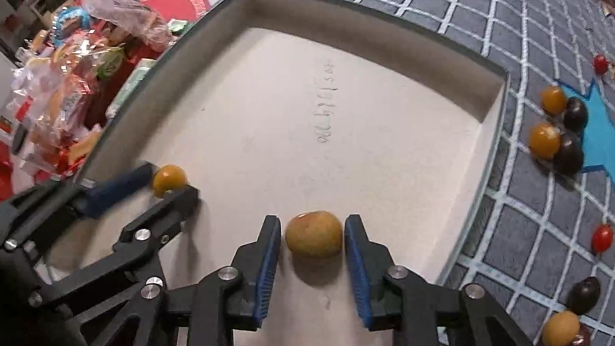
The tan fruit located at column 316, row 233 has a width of 2.5 centimetres.
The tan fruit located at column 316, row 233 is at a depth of 10.6 centimetres.
